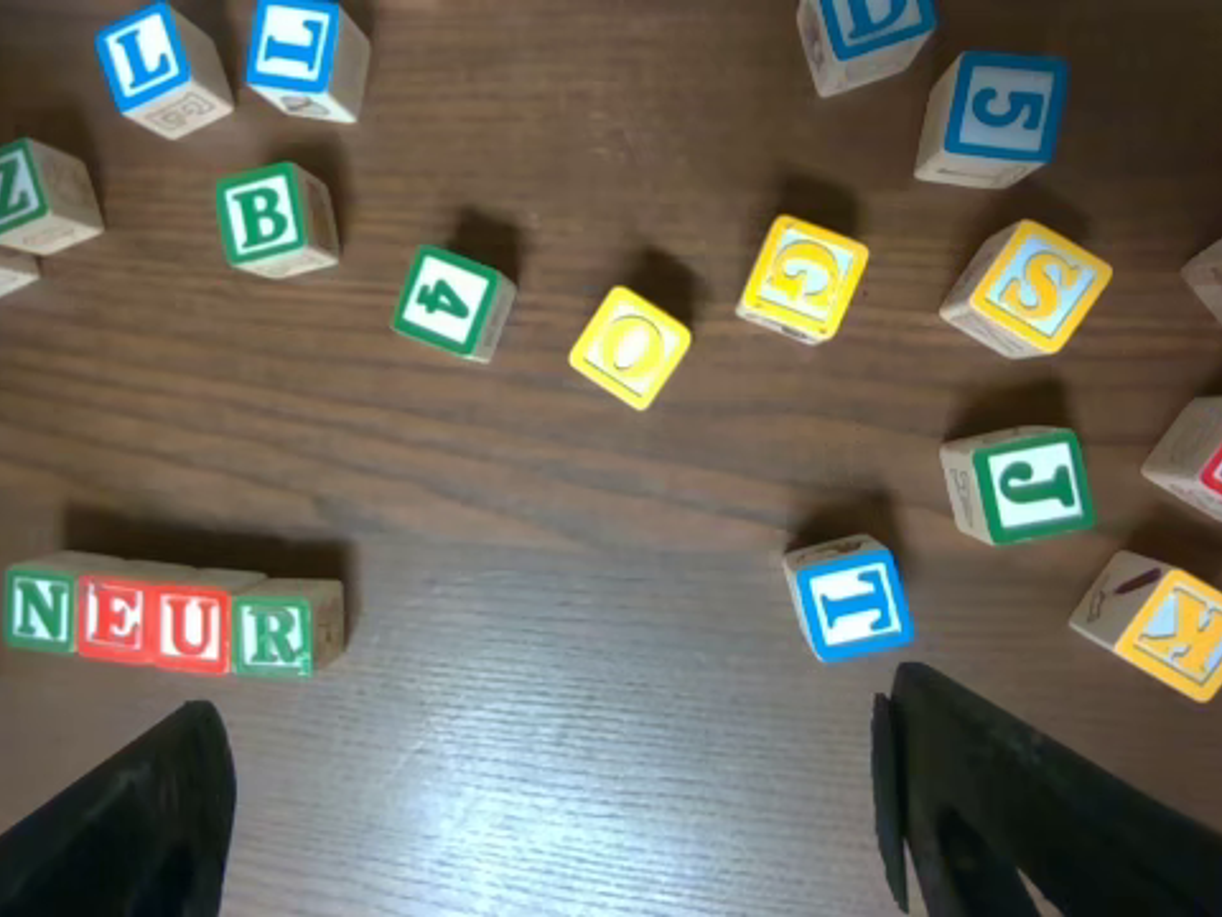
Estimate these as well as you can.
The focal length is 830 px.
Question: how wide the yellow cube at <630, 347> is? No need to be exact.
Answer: 3 cm

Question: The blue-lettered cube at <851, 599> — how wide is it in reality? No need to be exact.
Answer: 3 cm

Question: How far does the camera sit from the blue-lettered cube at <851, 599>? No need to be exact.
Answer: 25 cm

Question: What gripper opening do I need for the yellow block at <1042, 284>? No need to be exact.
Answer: 3 cm

